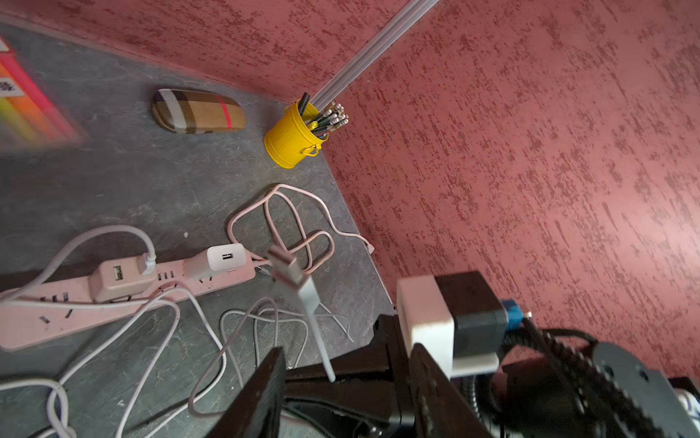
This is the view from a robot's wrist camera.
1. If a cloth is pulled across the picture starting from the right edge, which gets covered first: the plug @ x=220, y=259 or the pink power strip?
the plug
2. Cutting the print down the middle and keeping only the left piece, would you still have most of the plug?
yes
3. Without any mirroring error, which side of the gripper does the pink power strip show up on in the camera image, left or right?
left
